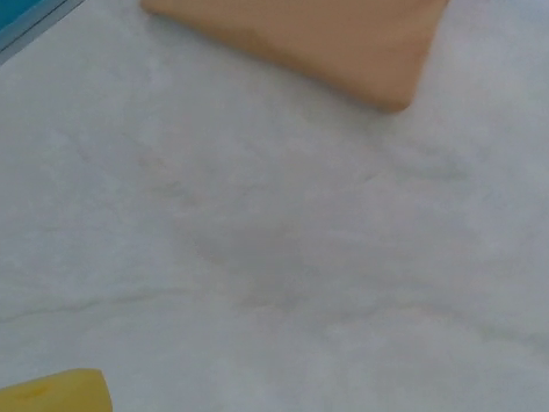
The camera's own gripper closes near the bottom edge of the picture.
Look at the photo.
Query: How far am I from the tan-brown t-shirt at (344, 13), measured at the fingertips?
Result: Close to 35.2 cm.
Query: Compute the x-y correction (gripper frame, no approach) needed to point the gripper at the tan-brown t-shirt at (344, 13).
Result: Move the gripper 0.9 cm right and 6.2 cm up.
